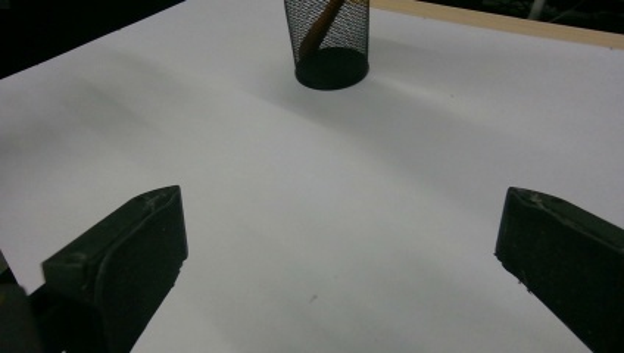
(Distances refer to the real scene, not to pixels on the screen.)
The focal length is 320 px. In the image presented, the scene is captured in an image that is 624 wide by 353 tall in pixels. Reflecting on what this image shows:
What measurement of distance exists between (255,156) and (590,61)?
0.34 meters

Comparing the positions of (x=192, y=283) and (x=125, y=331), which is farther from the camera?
(x=192, y=283)

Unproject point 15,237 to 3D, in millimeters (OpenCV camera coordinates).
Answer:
(-232, 49, 249)

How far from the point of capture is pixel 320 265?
0.21 metres

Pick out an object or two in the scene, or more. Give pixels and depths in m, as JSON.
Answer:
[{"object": "cup", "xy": [330, 37], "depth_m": 0.293}]

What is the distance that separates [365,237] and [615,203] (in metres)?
0.17

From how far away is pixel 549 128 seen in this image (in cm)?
26.2

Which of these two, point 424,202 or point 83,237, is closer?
point 83,237

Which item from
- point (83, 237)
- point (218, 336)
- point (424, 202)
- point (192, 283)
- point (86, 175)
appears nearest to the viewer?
point (83, 237)

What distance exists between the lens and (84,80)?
411 mm

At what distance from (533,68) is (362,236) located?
0.26m

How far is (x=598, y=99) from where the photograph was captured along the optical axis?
278 mm

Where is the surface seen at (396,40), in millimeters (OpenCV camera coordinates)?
(104, -165, 389)

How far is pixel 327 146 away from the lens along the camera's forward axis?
0.915ft

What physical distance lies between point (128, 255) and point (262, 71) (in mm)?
344

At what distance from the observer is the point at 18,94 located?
1.317 ft

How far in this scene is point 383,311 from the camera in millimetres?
183

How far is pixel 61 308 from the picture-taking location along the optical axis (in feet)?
0.18
